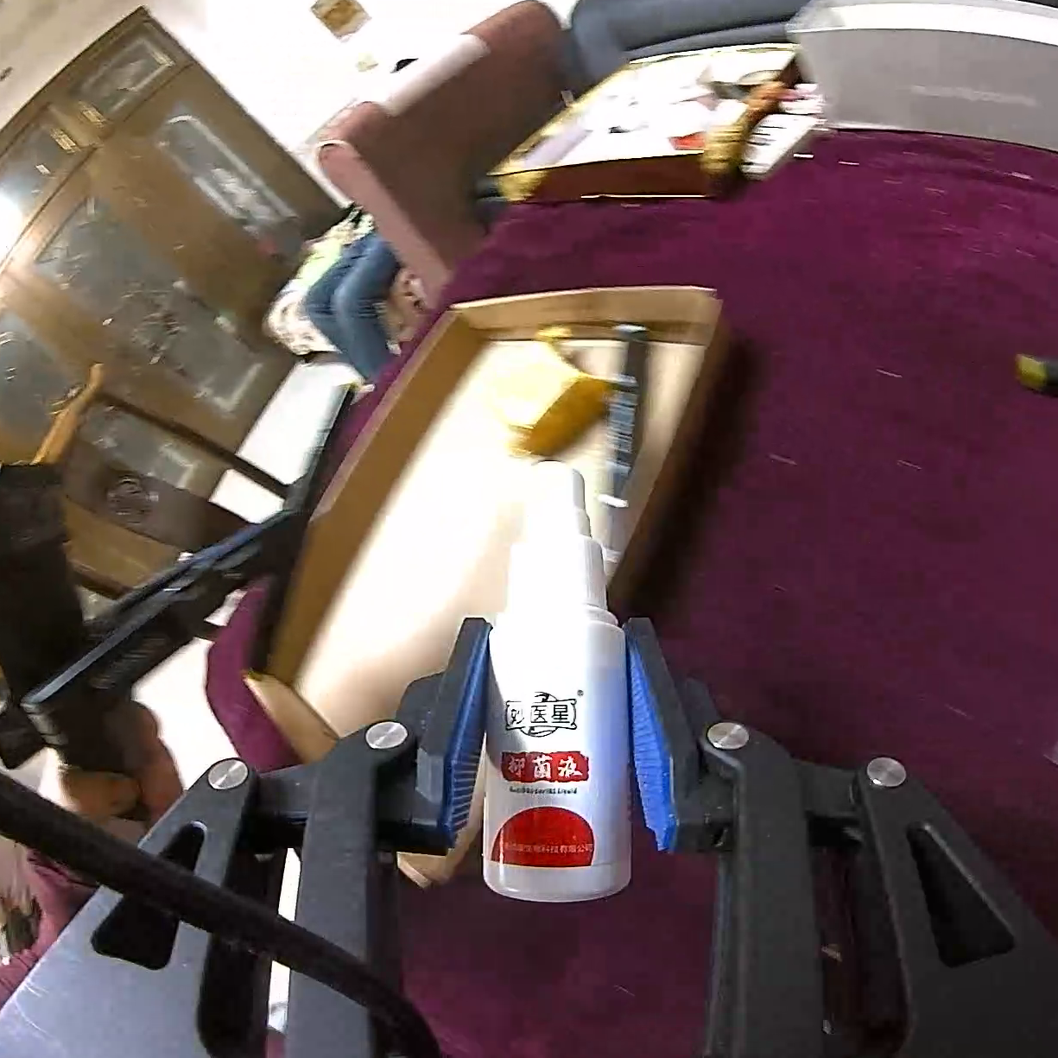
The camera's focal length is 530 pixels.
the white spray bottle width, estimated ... 3 centimetres
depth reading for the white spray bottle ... 8 centimetres
